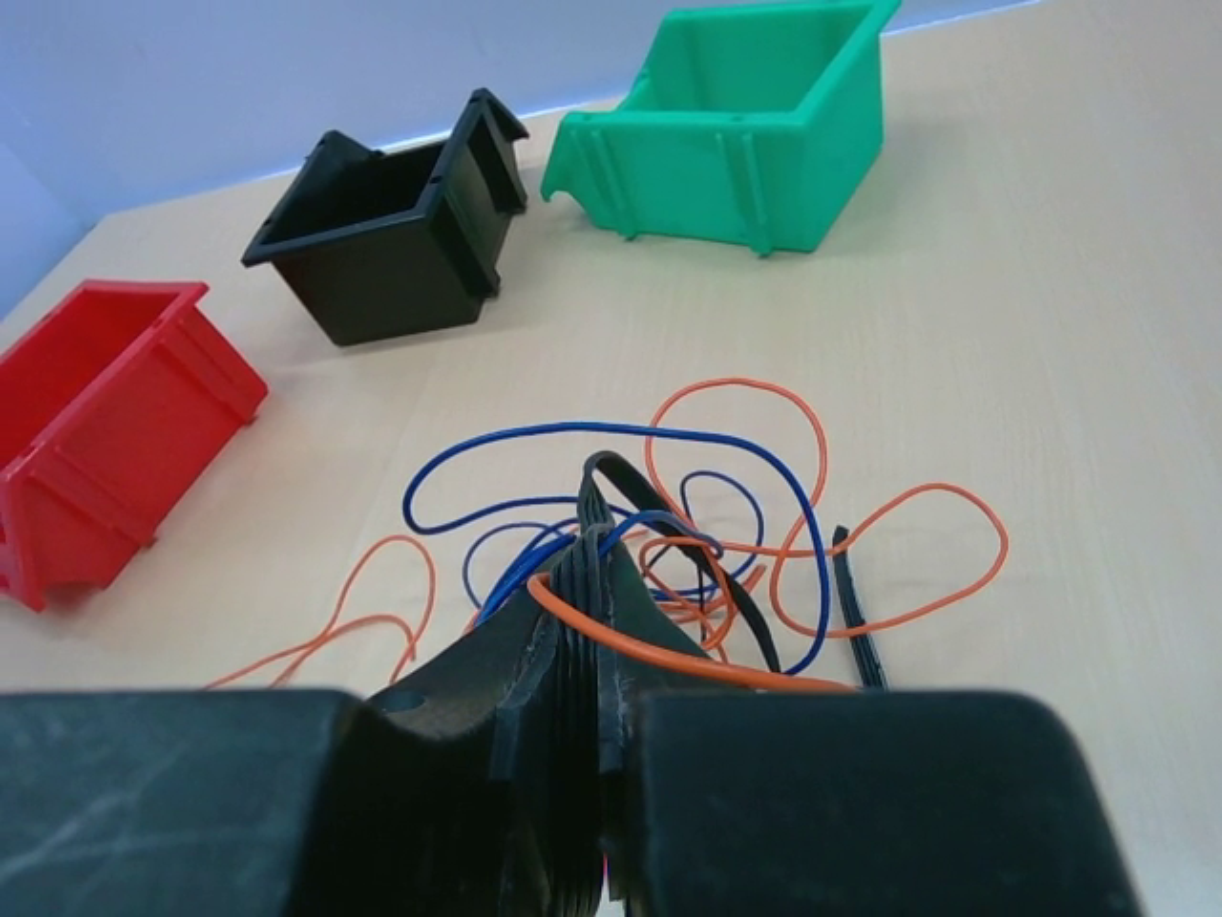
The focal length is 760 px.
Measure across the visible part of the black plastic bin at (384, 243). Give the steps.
Physical size ≈ 18.0 cm
Opposite edges: (323, 326), (498, 99)
Size in pixels = √((498 - 323)² + (326 - 99)²) = 287 px
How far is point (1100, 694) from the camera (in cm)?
22.2
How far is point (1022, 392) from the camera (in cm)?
29.8
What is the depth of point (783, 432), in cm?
32.3
